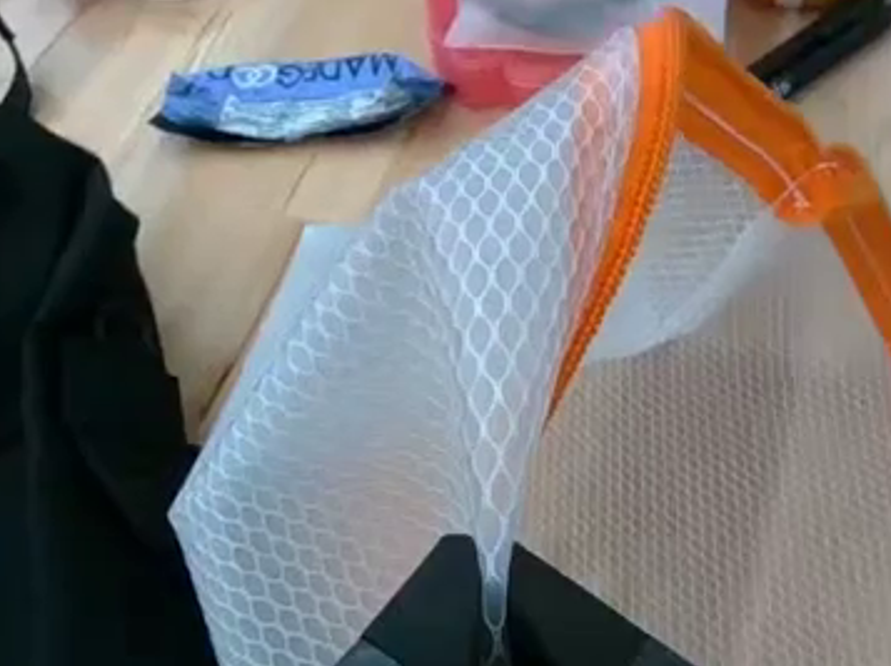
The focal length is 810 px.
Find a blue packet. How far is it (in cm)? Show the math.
Location: (335, 98)
Edge pixels: (160, 111), (448, 88)
Apparent span = √((448 − 160)² + (111 − 88)²) = 289 px
Physical span ≈ 13.0 cm
Depth = focal length × physical span ÷ apparent span = 810 × 13.0 ÷ 289 = 36.4 cm
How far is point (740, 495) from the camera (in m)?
0.243
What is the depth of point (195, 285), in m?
0.324
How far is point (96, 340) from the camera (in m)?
0.250
